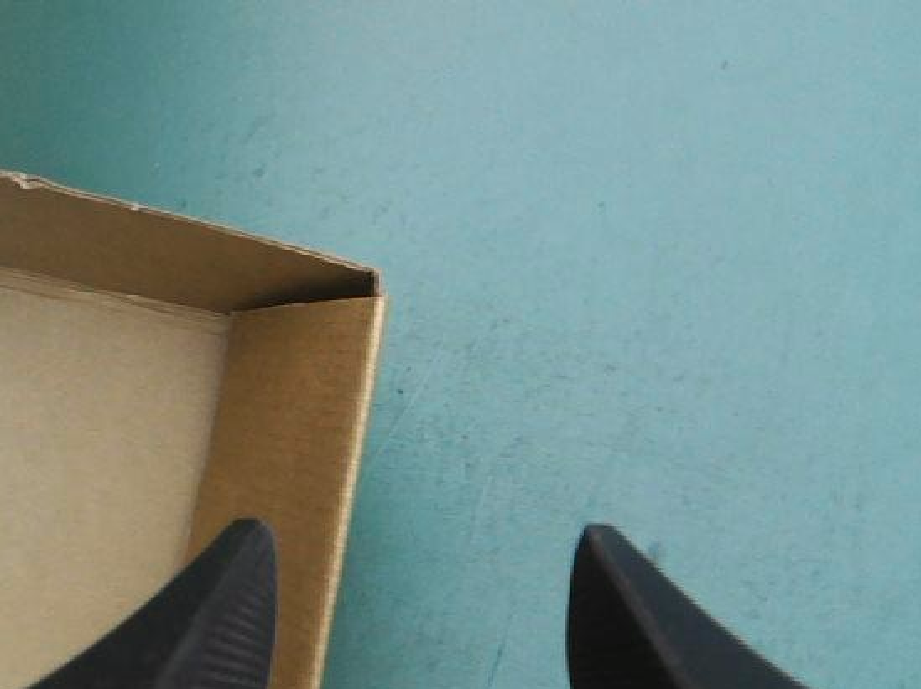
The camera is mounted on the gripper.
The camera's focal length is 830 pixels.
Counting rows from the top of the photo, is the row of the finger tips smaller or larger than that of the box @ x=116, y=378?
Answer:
Larger
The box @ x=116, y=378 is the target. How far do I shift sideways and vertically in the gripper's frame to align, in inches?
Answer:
Left: 4.5 in, down: 1.7 in
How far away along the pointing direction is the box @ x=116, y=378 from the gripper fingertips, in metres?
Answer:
0.191 m
